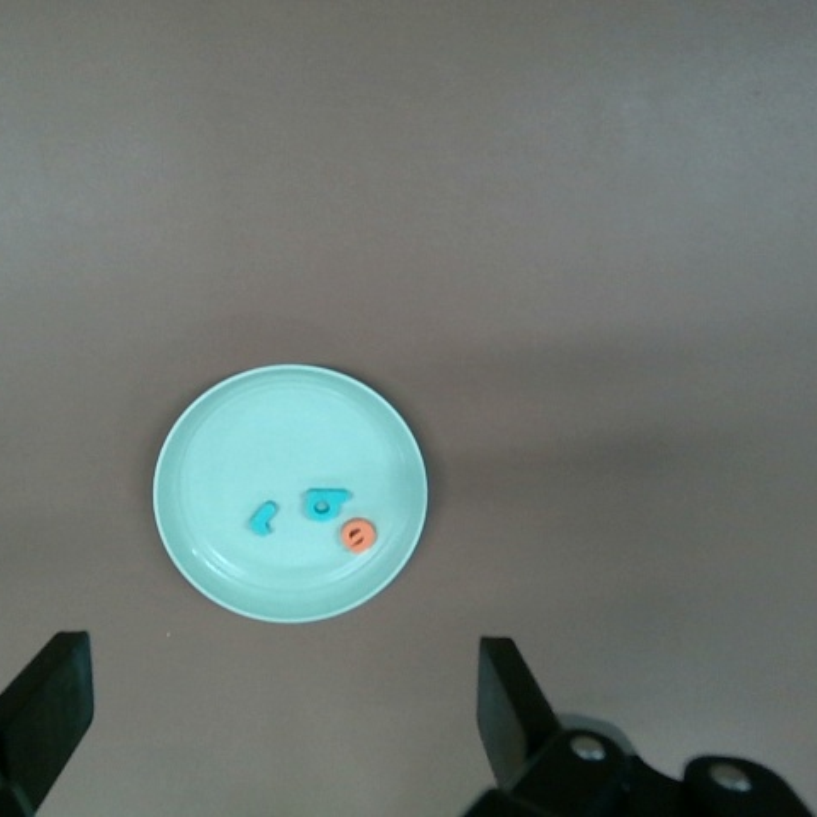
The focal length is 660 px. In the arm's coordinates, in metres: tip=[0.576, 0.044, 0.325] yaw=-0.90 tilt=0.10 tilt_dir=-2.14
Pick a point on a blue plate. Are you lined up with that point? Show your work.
Blue plate: at (274, 434)
Spot straight below the gripper: (300, 400)
Error right in the image ≈ -0.021 m
Error up in the image ≈ -0.026 m
Image right, in the arm's axes = (cos(yaw), sin(yaw)) = (cos(-0.90), sin(-0.90)) = (0.622, -0.783)
Image up, in the arm's axes = (-sin(yaw), cos(yaw)) = (0.783, 0.622)
Move = error right * image right + error up * image up = -0.021 * (0.622, -0.783) + (-0.026) * (0.783, 0.622) = (-0.033, 0.000) m
Goal = tip + move = (0.576, 0.044) + (-0.033, 0.000) = (0.543, 0.044) m
Length of the move = sqrt((-0.033)^2 + 0.000^2) = 0.033 m
Lined up (within 0.02 m)? 0.033 >= 0.02, so no
